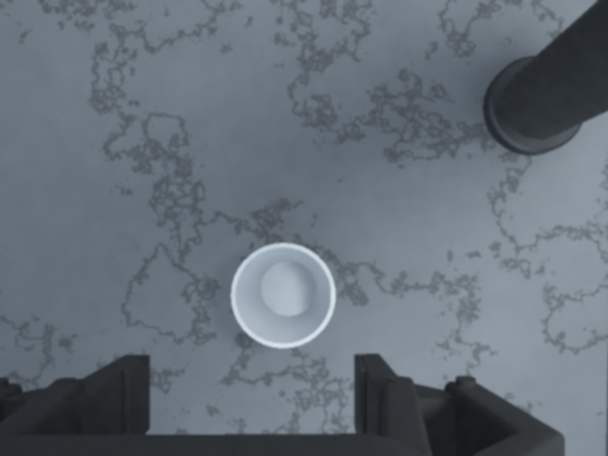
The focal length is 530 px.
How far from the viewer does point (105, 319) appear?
500mm

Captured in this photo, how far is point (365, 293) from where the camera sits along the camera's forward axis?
49.4cm

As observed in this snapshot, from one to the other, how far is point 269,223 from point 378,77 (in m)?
0.173

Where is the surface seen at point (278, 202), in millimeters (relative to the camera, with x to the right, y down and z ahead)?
(-24, -24, 500)

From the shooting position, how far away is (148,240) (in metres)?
0.502

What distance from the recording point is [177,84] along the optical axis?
0.507 metres

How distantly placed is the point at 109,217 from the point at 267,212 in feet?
0.488

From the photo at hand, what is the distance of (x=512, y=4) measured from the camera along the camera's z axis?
0.502 metres

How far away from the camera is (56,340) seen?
500 millimetres

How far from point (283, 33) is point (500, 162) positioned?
24.0cm

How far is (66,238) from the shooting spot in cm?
50.4

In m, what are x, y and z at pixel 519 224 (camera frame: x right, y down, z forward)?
(0.203, -0.003, 0.493)

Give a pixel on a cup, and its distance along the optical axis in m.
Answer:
[283,295], 0.492 m

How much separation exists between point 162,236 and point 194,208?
0.039 m

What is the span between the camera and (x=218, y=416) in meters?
0.493
